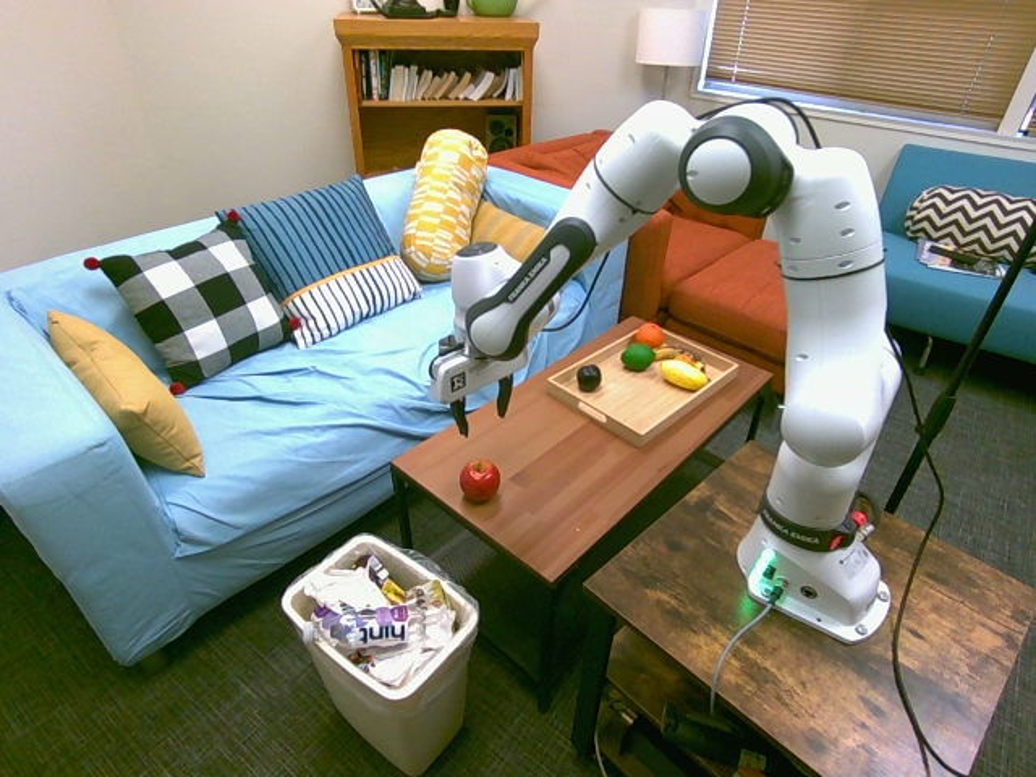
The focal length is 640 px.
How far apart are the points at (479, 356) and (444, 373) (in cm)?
7.1
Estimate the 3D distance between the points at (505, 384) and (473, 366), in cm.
10.4
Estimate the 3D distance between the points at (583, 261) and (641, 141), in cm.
16.4
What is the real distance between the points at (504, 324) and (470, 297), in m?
0.13
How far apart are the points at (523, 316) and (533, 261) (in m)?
0.08
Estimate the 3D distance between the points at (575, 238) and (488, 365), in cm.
35.4
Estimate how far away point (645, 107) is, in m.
0.78
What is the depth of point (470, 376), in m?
1.11
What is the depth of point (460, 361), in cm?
107.8
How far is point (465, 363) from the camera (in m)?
1.09
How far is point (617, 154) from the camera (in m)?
0.80
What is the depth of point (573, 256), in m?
0.84
